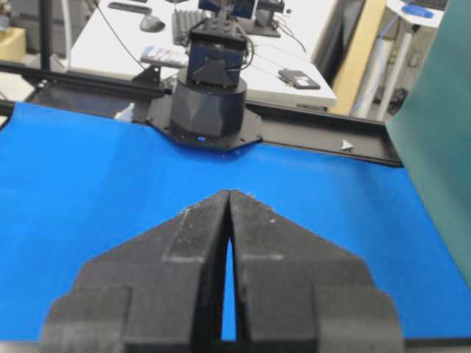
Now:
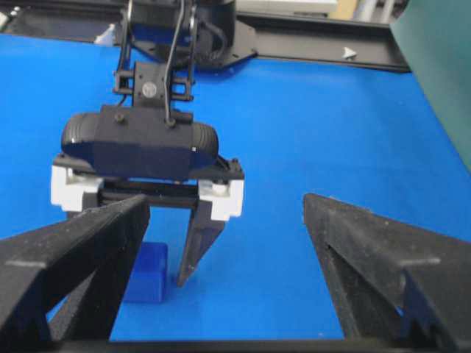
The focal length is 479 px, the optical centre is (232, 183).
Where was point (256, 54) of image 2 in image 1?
[261, 140]
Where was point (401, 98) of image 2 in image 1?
[393, 190]
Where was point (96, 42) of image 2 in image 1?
[116, 117]
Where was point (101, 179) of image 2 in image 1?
hidden
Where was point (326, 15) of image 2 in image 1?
[326, 108]
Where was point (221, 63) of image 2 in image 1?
[228, 145]
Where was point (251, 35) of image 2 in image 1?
[257, 122]
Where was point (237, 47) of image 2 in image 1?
[244, 132]
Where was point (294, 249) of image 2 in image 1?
hidden
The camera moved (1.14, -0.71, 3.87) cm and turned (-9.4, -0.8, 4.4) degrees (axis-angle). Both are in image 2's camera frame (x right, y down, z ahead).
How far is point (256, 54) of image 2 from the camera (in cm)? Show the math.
Same point in image 1: (261, 140)
Lens distortion: small
Corrected for the turn = (261, 140) rotated by (9.4, 0.8, -4.4) degrees = (262, 56)
Disparity in x = 262 - 256 = 6 px, too small to triangulate
Depth ~ 74.6 cm
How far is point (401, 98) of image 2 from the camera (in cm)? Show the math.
Same point in image 1: (393, 190)
Lens distortion: small
Corrected for the turn = (393, 190) rotated by (9.4, 0.8, -4.4) degrees = (400, 98)
Disparity in x = 400 - 401 = -1 px, too small to triangulate
Depth ~ 71.8 cm
